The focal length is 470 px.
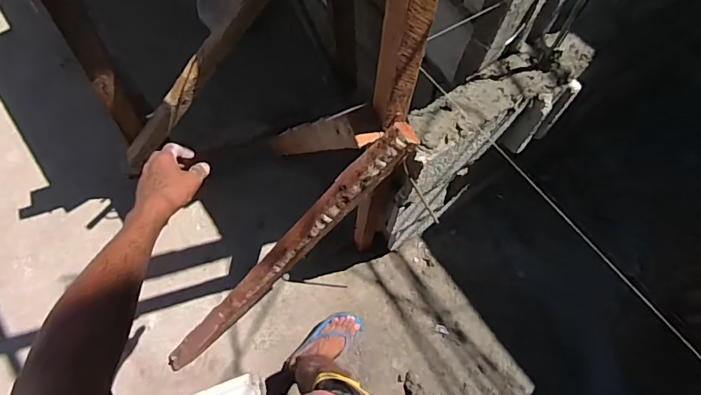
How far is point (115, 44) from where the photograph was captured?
150.2cm

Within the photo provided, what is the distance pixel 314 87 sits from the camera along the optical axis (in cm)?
134.9

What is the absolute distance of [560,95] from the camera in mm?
942

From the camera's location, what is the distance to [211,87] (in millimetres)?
1399

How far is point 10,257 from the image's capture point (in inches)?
58.05

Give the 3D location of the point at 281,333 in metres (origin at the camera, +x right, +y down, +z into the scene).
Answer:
(-0.205, 0.403, 1.384)

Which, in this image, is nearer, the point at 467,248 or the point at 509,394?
the point at 509,394

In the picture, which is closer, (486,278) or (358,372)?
(358,372)

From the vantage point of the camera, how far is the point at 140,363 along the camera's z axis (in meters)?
1.342

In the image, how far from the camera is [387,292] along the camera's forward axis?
4.680 feet

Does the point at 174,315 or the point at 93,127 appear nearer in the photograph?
the point at 174,315

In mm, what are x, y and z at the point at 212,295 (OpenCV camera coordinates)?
(-426, 303, 1448)

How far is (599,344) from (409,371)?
0.534 m

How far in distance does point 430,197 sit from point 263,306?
0.620 m

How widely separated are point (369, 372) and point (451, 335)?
0.871ft

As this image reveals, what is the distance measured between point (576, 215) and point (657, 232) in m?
0.287

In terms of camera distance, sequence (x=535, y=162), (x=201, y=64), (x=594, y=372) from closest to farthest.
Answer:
1. (x=201, y=64)
2. (x=594, y=372)
3. (x=535, y=162)

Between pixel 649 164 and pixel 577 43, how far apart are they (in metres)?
0.729

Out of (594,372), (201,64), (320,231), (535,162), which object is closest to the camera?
(320,231)

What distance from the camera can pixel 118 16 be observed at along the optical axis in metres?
1.475

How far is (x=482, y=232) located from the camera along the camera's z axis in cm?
146.2

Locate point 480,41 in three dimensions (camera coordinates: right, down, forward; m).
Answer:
(0.239, -0.286, 0.861)

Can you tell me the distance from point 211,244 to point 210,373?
38.0cm
